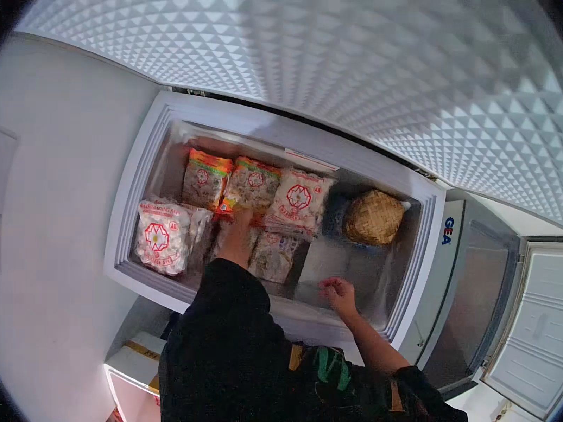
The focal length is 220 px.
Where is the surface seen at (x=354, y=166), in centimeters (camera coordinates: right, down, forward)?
(18.9, -11.6, 53.4)

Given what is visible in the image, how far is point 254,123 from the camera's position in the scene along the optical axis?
1.612ft

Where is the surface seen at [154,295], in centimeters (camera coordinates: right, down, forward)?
(-30.1, 19.8, 42.0)

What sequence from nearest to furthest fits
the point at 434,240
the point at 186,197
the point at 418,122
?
1. the point at 418,122
2. the point at 434,240
3. the point at 186,197

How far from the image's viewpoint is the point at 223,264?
15.45 inches

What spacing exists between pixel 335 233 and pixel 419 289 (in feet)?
1.452

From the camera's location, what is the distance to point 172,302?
1.367 feet

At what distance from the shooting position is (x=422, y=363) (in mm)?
489

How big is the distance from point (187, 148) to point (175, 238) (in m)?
0.352

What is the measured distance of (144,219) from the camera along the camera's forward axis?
466 mm

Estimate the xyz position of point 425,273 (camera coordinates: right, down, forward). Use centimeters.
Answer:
(40.7, 17.6, 49.9)

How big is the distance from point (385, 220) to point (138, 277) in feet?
2.296

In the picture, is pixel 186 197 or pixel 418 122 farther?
pixel 186 197

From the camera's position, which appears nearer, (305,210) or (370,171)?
(370,171)

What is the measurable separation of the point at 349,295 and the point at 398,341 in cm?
26.3

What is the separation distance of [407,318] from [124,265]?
0.797 meters

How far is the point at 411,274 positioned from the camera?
1.702ft

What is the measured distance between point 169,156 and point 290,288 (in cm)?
66.6

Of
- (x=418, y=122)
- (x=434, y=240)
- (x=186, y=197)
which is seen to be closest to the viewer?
(x=418, y=122)

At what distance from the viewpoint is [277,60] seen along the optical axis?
7.75 inches

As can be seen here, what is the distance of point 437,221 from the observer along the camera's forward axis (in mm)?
513

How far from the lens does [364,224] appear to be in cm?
59.3

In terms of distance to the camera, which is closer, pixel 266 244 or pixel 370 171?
pixel 370 171
